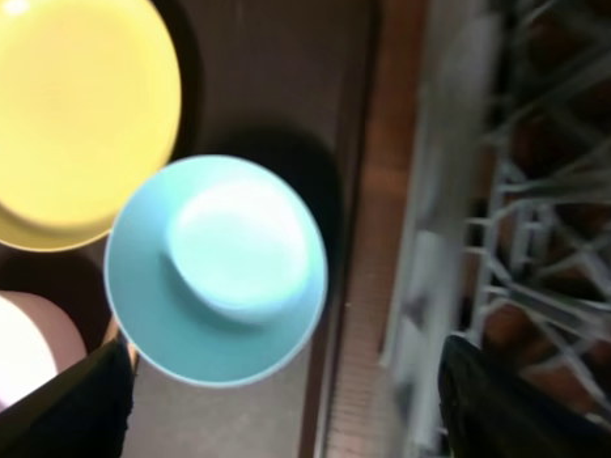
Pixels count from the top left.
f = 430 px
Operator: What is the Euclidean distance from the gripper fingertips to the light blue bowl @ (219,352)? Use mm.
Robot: Straight-line range from the fingertips to the light blue bowl @ (219,352): 155 millimeters.
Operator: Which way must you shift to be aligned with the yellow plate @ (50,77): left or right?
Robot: To line up with the yellow plate @ (50,77), the gripper must shift left.
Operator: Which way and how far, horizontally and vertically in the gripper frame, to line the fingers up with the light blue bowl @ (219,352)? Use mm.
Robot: In the gripper frame, pointing the fingers straight at the light blue bowl @ (219,352) calls for a shift of 34 millimeters left and 97 millimeters down.
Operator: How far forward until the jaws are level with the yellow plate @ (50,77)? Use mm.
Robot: Ignoring sideways offset, the yellow plate @ (50,77) is ahead of the fingertips along the tool axis by 222 millimeters.
